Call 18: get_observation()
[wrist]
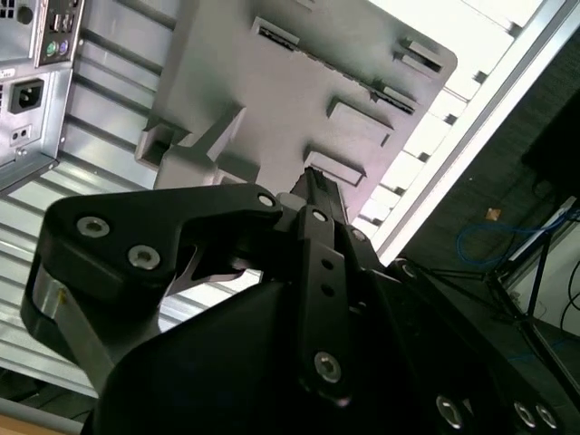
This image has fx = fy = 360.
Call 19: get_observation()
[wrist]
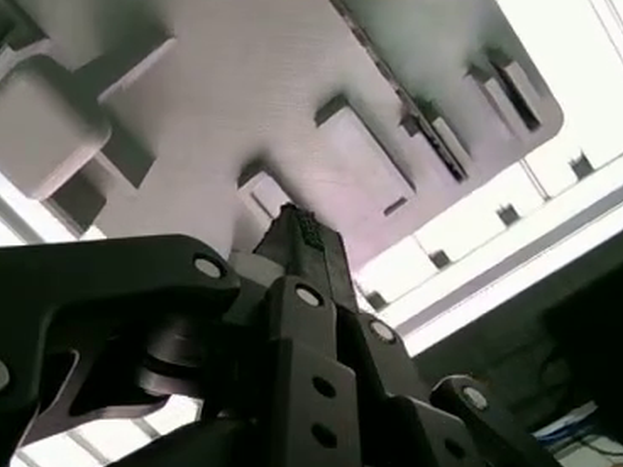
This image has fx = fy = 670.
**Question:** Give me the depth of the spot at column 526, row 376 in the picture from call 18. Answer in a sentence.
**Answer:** The camera is separated from the spot at column 526, row 376 in the picture from call 18 by 1.626 meters.

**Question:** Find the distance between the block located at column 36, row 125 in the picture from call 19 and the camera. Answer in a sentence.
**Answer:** From where the picture was taken, the block located at column 36, row 125 in the picture from call 19 is about 0.171 meters away.

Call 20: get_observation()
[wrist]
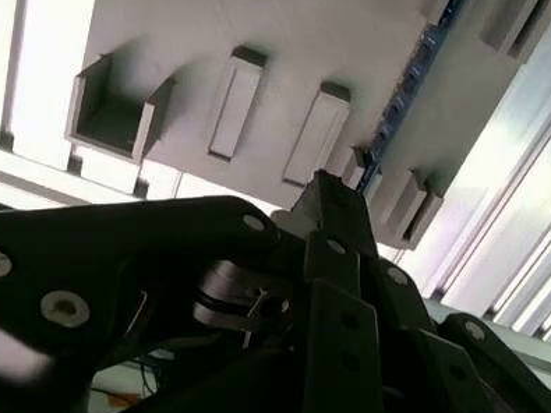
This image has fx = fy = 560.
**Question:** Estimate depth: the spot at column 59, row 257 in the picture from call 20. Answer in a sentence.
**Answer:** The range from the camera to the spot at column 59, row 257 in the picture from call 20 is 0.085 meters.

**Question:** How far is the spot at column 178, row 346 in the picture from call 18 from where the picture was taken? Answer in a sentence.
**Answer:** The z-distance from the camera to the spot at column 178, row 346 in the picture from call 18 is 0.064 meters.

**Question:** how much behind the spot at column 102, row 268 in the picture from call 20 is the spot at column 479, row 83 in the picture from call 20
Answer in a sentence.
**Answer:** The range offset of the spot at column 479, row 83 in the picture from call 20 beyond the spot at column 102, row 268 in the picture from call 20 is 0.197 meters.

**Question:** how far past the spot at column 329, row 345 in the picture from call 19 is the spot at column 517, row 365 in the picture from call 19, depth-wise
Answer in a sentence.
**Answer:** Subtracting the depth of the spot at column 329, row 345 in the picture from call 19 from that of the spot at column 517, row 365 in the picture from call 19 gives 1.223 meters.

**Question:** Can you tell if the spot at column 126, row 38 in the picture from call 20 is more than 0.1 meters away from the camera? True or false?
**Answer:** true

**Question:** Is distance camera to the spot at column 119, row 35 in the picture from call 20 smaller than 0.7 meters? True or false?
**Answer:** true

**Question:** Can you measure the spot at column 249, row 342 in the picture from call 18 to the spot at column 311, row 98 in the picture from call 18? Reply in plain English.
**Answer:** Straight-line distance, the spot at column 249, row 342 in the picture from call 18 to the spot at column 311, row 98 in the picture from call 18: 0.266 meters.

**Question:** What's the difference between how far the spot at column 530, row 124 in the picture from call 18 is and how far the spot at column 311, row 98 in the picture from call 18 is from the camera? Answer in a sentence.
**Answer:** Relative to the spot at column 311, row 98 in the picture from call 18, the spot at column 530, row 124 in the picture from call 18 is further back by 0.778 meters.

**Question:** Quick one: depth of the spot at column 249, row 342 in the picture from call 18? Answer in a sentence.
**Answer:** The z-distance from the camera to the spot at column 249, row 342 in the picture from call 18 is 0.072 meters.

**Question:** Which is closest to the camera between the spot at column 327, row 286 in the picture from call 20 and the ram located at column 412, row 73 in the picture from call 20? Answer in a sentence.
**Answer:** Of the spot at column 327, row 286 in the picture from call 20 and the ram located at column 412, row 73 in the picture from call 20, the one in front from the camera's view is the spot at column 327, row 286 in the picture from call 20.

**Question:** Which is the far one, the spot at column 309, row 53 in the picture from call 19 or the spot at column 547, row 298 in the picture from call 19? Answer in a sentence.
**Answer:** Between the spot at column 309, row 53 in the picture from call 19 and the spot at column 547, row 298 in the picture from call 19, the more distant from the lens is the spot at column 547, row 298 in the picture from call 19.

